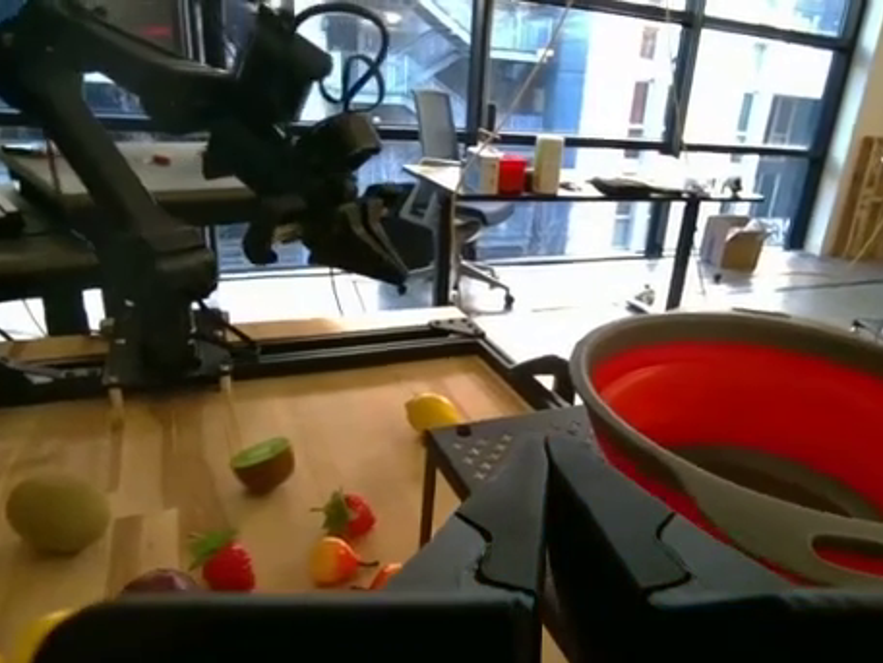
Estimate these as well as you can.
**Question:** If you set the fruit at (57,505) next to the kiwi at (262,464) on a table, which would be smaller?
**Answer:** The kiwi

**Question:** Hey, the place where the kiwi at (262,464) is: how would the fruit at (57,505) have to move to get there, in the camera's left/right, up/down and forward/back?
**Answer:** 11.7 centimetres right, then 1.5 centimetres up, then 7.5 centimetres forward

